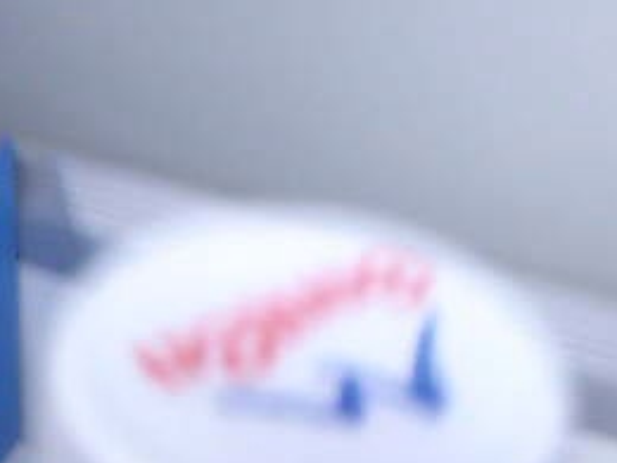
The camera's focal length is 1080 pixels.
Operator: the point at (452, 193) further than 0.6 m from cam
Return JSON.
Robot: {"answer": false}
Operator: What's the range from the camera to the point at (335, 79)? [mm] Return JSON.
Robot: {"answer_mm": 287}
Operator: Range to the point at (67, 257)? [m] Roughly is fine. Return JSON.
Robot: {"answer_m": 0.32}
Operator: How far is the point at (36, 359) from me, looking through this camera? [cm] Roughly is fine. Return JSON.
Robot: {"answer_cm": 33}
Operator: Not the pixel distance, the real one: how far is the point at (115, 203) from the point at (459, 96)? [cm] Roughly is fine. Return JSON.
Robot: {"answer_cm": 10}
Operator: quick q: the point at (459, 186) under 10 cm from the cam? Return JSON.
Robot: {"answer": false}
